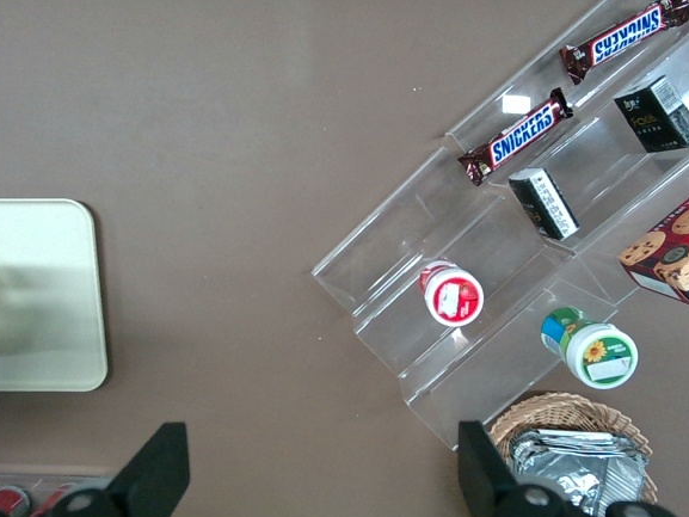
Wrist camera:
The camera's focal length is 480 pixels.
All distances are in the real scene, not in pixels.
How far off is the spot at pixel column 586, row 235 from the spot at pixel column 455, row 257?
Approx. 156 millimeters.
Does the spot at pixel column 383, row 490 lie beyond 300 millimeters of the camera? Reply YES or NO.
YES.
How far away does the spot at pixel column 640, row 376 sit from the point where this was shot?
Approx. 623 millimeters.
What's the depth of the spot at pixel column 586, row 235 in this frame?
Approx. 505 millimeters.
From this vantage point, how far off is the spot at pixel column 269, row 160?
Approx. 599 millimeters.
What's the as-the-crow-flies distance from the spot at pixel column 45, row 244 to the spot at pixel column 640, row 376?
Approx. 798 millimeters.
